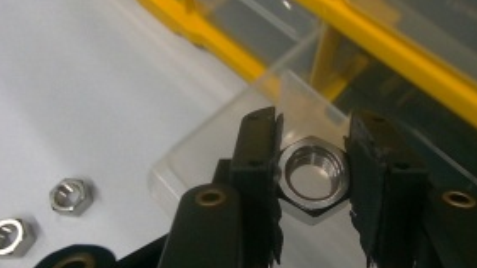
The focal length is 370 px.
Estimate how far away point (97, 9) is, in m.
0.315
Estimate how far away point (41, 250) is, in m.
0.221
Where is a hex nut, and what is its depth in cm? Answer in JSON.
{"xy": [313, 151], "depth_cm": 9.1}
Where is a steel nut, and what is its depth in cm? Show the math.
Position in the image: (70, 195)
Opposite edges: (50, 196), (90, 196)
Size in the image = 90 - 50 = 40 px
Real size: about 2.4 cm
Distance = focal length * real size / size in the image = 370 * 2.4 / 40 = 22.2 cm
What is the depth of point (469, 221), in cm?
6.4
